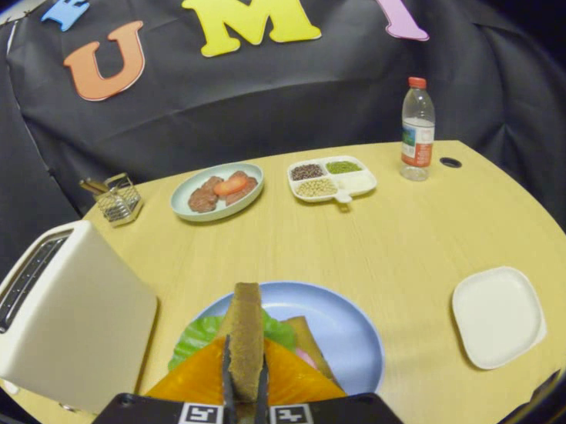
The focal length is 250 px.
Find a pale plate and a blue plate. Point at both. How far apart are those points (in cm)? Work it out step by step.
Pale plate: at (220, 171), depth ≈ 57.1 cm
Blue plate: at (343, 331), depth ≈ 21.8 cm
Difference across the image ≈ 32.7 cm
Depth difference = 57.1 - 21.8 = 35.3 cm
Straight-line distance = √(difference across the image² + depth difference²) = √(32.7² + 35.3²) = 48.1 cm
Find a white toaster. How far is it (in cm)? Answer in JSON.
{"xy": [63, 332], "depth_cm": 13.8}
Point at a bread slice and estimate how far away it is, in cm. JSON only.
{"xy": [306, 346], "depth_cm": 19.9}
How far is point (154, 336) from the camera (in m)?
0.270
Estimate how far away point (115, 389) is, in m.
0.164
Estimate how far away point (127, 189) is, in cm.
51.2
